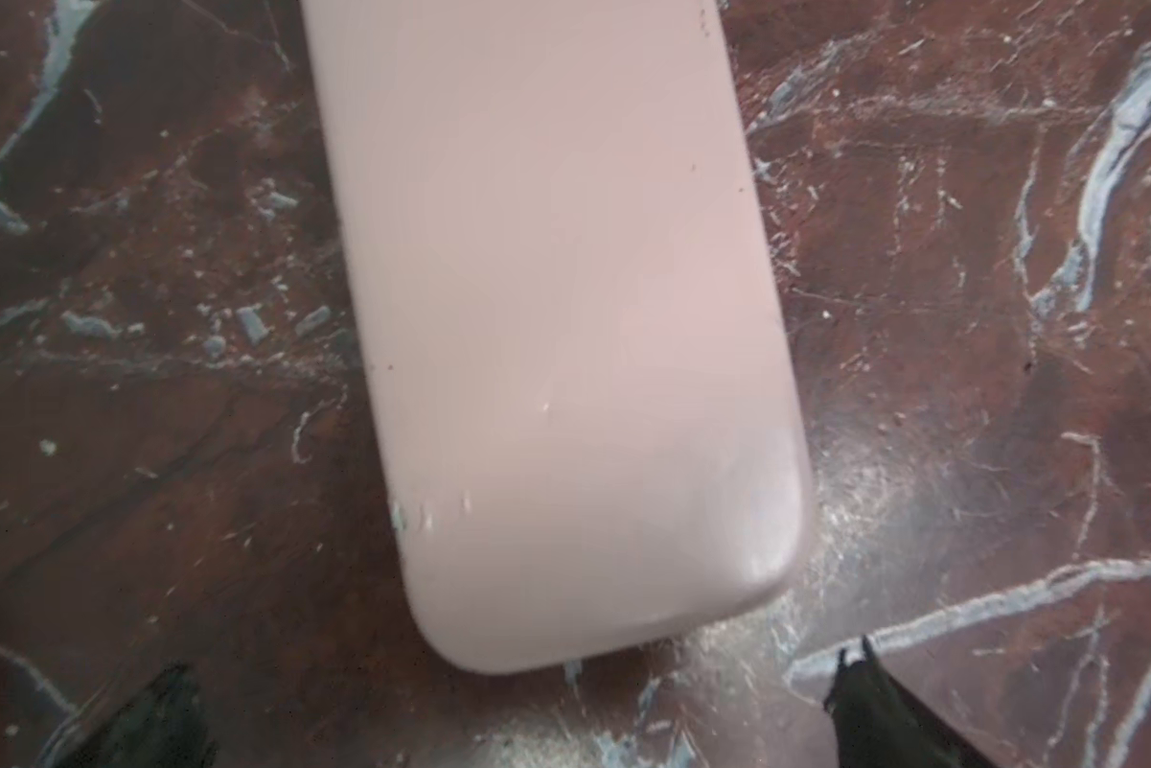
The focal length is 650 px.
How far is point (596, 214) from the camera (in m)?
0.103
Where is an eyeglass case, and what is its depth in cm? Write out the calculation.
Pixel: (538, 201)
Edge pixels: (340, 222), (745, 147)
Size in pixels = √((745 − 340)² + (222 − 147)²) = 412 px
Physical size ≈ 6.6 cm
Distance = focal length × physical size / size in pixels = 650 × 6.6 / 412 = 10.4 cm
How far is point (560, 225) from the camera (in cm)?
10.3
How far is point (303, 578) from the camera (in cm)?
12.7
